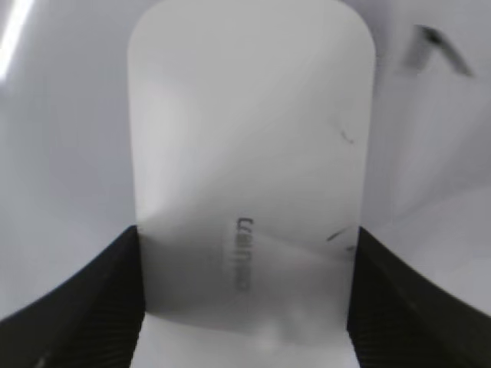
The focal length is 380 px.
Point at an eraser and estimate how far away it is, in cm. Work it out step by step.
Pixel: (245, 152)
Endpoints: (135, 184), (363, 184)
Size in pixels = 363 − 135 = 228 px
Real size ≈ 5.9 cm
Distance = focal length × real size ÷ size in pixels = 380 × 5.9 ÷ 228 = 9.8 cm
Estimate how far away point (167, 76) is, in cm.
9.1
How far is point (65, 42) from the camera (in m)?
0.124
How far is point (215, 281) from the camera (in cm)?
10.6
